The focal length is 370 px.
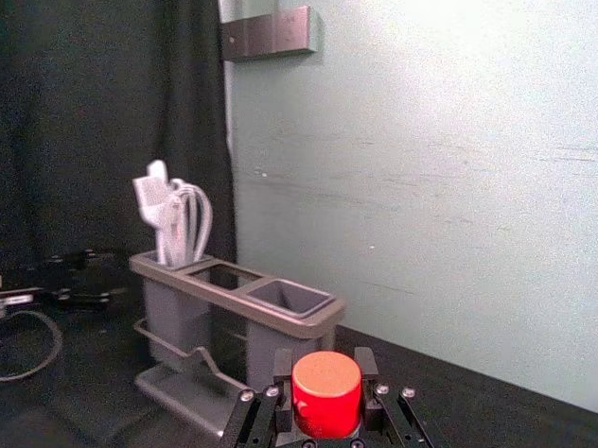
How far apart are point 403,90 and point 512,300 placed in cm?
46.9

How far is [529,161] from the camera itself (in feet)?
2.168

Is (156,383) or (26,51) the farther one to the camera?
(26,51)

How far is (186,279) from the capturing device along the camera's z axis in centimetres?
34.9

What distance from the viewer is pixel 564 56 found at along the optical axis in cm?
60.5

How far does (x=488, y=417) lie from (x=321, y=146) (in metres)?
0.646

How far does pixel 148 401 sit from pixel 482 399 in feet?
1.254

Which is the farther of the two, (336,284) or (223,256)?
(223,256)

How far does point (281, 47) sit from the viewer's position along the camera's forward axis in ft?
2.766

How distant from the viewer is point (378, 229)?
2.794ft

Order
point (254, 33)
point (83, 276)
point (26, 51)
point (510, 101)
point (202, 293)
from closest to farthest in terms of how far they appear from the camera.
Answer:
point (202, 293)
point (83, 276)
point (510, 101)
point (26, 51)
point (254, 33)

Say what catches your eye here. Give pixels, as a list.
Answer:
- red cap [327,392]

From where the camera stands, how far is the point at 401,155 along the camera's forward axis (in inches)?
31.00

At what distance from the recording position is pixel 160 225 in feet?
1.262

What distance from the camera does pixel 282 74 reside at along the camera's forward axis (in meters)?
0.908

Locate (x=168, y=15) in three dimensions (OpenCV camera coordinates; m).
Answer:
(-0.310, -0.497, 0.880)

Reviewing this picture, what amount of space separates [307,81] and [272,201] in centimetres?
32.1

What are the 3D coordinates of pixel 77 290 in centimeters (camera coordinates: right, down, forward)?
(-26.7, 8.0, 44.4)
